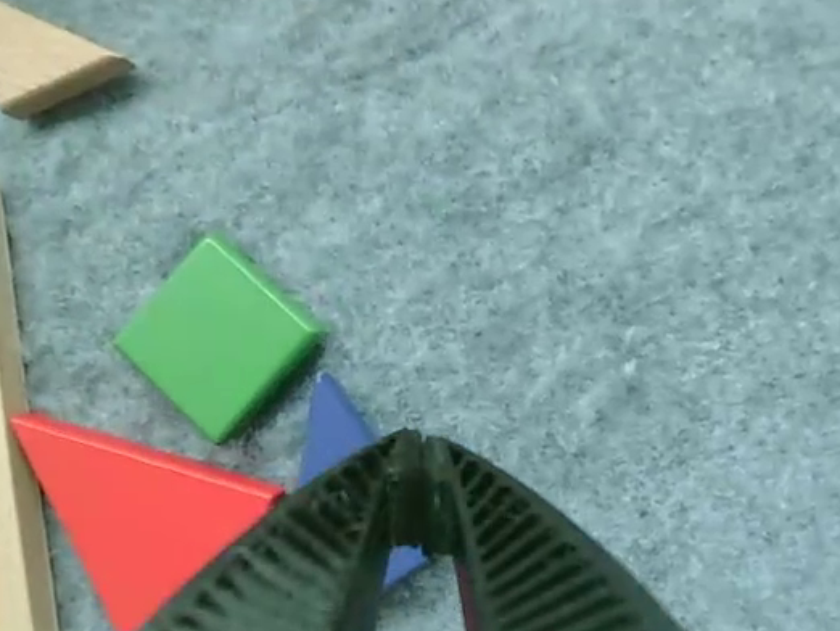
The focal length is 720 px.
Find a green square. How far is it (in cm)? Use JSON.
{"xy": [216, 335], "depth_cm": 16.4}
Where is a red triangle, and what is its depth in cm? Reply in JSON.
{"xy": [137, 509], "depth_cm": 16.5}
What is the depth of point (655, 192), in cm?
16.4
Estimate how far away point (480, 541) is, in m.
0.10
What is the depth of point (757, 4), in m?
0.16
